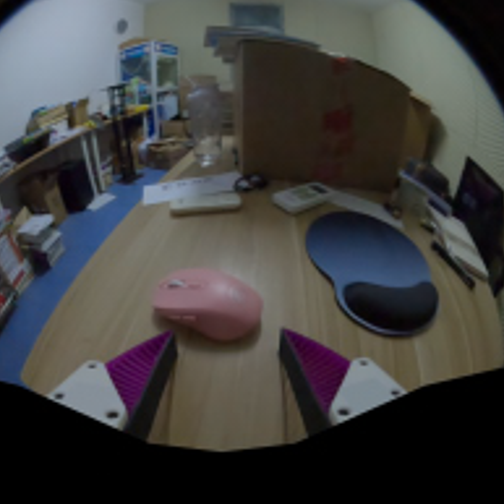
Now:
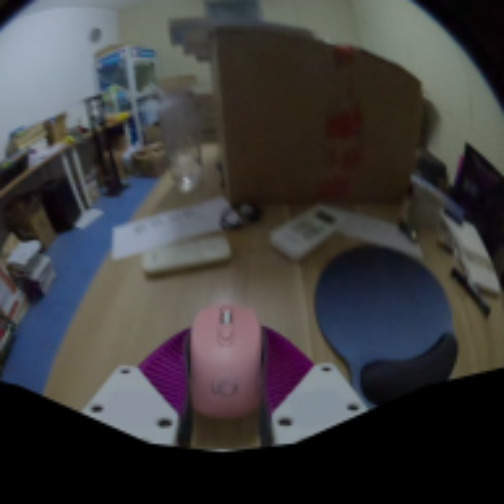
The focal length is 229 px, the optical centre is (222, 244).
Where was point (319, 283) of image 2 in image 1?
[310, 228]
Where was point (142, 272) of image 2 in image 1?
[169, 211]
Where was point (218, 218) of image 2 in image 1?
[232, 183]
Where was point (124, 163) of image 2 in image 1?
[139, 153]
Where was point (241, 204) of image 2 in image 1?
[251, 176]
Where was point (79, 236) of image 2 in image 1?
[90, 217]
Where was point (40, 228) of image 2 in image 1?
[53, 205]
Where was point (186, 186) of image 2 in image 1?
[206, 163]
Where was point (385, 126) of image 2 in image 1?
[373, 123]
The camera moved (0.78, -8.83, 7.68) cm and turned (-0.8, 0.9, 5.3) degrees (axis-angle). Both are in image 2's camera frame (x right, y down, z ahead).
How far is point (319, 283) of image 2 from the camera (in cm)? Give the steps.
In image 1: (310, 228)
Lens distortion: too large to triangulate
Depth: about 25.7 cm
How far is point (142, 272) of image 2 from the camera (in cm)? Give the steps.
In image 1: (169, 211)
Lens distortion: small
Without the rotation = (169, 211) rotated by (0.8, -0.9, -5.3) degrees = (162, 213)
Disparity in y = 213 - 272 = -59 px
Pixels from centre = 213 - 244 = -31 px
Depth = (focal length * move down - pixels from centre * move ahead) / disparity = (229 * (-8.83) - (-31) * 7.68) / (-59) = (-2022.07 - (-238.08)) / (-59) = -1783.99 / (-59) = 30.2 cm
